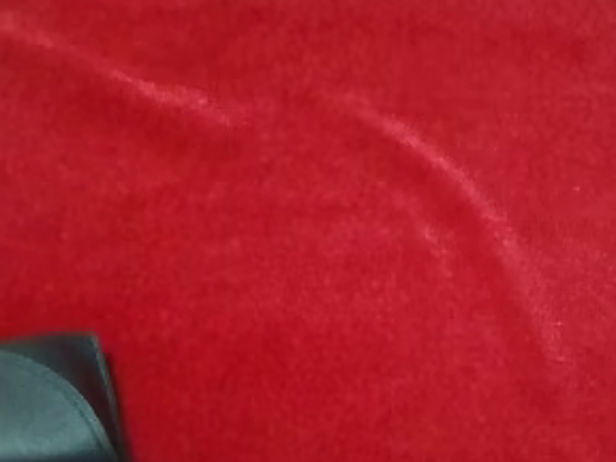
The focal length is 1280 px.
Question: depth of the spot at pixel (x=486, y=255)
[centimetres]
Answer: 45.5 centimetres.

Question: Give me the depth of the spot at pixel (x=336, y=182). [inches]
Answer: 18.8 inches.

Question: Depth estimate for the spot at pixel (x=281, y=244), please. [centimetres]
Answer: 46.1 centimetres.

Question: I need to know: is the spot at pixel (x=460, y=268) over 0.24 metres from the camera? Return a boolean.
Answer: True

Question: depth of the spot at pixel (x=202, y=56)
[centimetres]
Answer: 52.2 centimetres.

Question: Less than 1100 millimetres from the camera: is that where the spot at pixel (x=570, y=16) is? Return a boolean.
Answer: True

